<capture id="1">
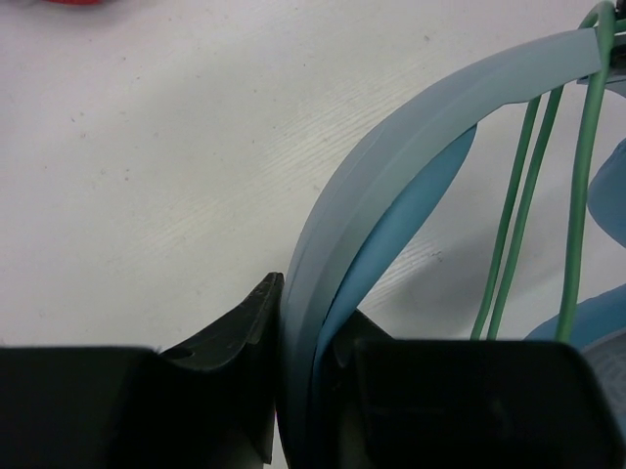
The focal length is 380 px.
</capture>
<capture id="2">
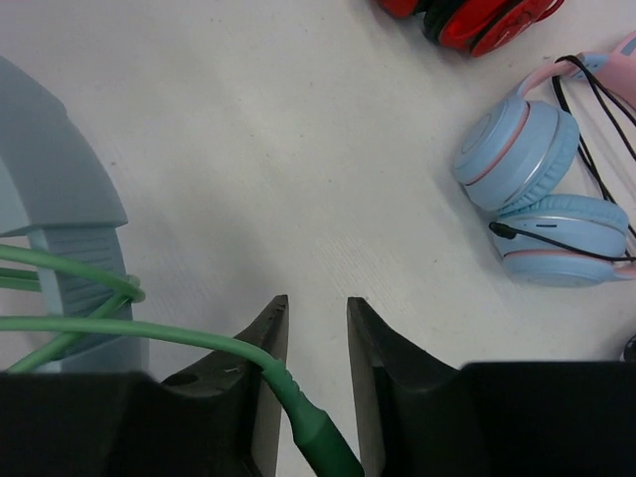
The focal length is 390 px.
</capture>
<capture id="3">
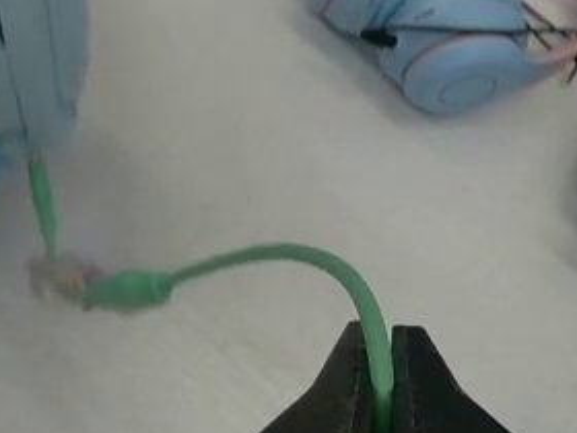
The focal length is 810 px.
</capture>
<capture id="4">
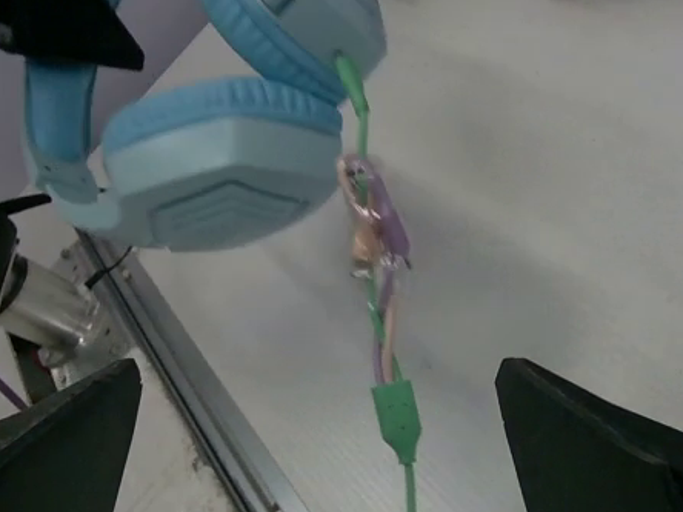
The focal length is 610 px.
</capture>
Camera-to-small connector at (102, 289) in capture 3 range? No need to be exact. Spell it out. seventeen inches
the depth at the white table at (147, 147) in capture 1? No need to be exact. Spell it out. eleven inches
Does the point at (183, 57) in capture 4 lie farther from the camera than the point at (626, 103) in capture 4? yes
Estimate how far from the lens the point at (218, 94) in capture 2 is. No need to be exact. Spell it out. twelve inches
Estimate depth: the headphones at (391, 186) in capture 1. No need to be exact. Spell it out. three inches
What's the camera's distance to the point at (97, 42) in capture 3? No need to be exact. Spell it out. eighteen inches
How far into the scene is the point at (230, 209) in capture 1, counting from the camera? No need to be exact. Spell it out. twelve inches
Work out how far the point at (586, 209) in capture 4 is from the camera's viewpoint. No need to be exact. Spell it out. fifteen inches
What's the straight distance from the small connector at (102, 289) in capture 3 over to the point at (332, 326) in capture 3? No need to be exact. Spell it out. five inches
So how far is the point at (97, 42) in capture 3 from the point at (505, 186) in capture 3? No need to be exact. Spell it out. ten inches
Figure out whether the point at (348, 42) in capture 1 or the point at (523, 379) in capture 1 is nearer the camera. the point at (523, 379) in capture 1
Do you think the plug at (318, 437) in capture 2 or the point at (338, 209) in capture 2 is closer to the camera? the plug at (318, 437) in capture 2
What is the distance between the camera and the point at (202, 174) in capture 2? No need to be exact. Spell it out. twelve inches
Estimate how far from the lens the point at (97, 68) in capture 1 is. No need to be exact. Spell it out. eleven inches
